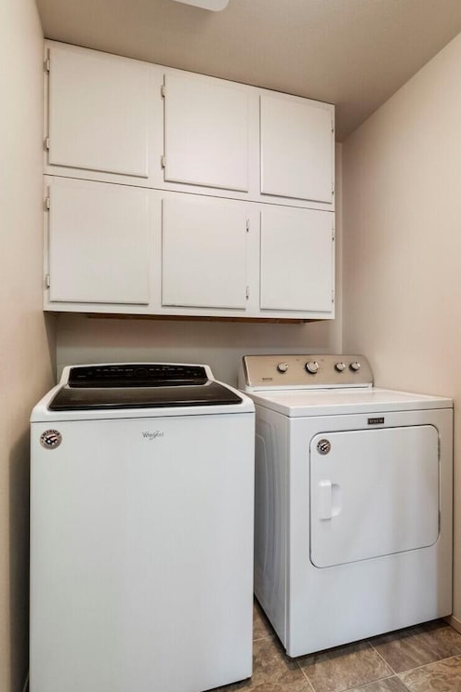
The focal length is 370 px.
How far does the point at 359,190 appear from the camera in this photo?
2297 millimetres

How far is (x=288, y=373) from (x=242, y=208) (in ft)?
2.86

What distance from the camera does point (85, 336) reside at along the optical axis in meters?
2.06

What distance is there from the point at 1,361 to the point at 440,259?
5.77ft

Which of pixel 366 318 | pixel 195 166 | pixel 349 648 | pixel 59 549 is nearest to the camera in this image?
pixel 59 549

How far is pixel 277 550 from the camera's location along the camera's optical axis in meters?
1.45

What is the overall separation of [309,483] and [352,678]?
28.1 inches

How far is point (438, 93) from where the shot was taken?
1.70m

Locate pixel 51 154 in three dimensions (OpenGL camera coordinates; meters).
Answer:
(-0.76, 0.81, -1.63)

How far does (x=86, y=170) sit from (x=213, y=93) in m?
0.73

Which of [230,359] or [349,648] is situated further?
[230,359]

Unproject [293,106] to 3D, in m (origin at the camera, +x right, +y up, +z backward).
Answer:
(0.33, 1.25, -1.97)

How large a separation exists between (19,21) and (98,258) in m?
0.79

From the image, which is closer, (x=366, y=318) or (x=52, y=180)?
(x=52, y=180)

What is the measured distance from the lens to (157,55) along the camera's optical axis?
174 cm

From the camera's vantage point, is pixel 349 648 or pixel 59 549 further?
pixel 349 648

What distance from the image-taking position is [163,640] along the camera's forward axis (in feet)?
3.91

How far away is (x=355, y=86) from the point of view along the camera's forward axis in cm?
193

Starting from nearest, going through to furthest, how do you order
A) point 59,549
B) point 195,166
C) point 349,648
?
point 59,549 → point 349,648 → point 195,166

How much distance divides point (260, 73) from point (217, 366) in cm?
152

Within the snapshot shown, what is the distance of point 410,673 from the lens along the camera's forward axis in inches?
51.8

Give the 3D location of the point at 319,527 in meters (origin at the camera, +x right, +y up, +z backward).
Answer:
(0.33, -0.68, -1.37)

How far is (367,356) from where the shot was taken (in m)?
2.20
